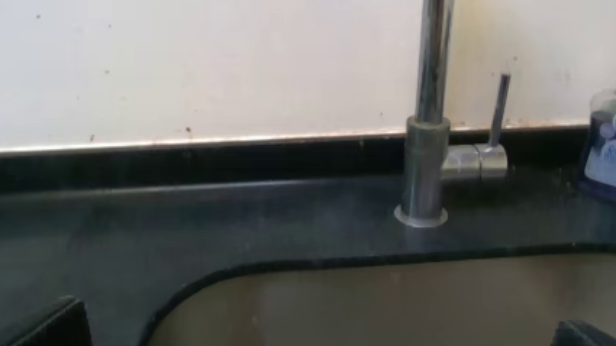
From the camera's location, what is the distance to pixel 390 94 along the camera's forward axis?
0.531m

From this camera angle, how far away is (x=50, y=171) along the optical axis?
0.527m

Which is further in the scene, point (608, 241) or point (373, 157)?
point (373, 157)

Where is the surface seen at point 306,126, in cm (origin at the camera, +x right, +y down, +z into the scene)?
(-0.1, -5.3, 54.0)

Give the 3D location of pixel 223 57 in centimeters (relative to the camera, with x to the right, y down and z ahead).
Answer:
(-8.8, -12.3, 50.2)

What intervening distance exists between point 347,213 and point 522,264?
16.8 cm

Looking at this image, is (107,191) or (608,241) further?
(107,191)

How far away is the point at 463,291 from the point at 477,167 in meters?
0.119

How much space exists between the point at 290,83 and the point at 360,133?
9.8 cm

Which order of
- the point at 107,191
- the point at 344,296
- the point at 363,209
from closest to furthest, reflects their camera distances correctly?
the point at 344,296 < the point at 363,209 < the point at 107,191

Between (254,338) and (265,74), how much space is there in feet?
0.885

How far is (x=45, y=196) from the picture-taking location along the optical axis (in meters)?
0.536

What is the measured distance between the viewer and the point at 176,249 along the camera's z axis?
431 millimetres

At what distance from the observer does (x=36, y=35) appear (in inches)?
18.92

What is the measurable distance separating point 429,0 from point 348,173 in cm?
22.1

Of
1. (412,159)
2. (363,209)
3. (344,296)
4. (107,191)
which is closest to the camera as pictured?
(344,296)

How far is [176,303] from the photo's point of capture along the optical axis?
36.7 centimetres

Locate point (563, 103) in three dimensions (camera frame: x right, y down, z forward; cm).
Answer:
(30.3, -8.3, 55.4)

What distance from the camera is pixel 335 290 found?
405mm

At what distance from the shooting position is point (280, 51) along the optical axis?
504 millimetres

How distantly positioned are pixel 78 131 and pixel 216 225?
0.197 meters

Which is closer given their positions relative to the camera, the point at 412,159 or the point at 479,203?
the point at 412,159

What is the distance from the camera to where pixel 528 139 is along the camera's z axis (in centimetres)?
55.0
